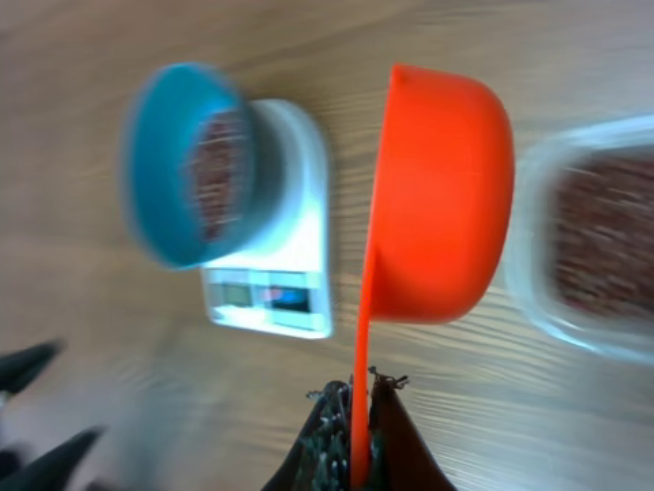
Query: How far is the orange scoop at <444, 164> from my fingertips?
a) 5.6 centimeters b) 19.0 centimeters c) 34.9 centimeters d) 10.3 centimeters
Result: a) 5.6 centimeters
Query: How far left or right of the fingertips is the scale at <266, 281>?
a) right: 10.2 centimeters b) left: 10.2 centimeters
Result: b) left: 10.2 centimeters
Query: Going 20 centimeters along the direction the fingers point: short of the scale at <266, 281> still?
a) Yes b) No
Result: a) Yes
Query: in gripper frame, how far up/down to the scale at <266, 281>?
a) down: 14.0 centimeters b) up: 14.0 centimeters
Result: a) down: 14.0 centimeters
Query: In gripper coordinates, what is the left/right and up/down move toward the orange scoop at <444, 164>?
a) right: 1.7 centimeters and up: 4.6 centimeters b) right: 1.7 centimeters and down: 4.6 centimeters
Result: a) right: 1.7 centimeters and up: 4.6 centimeters
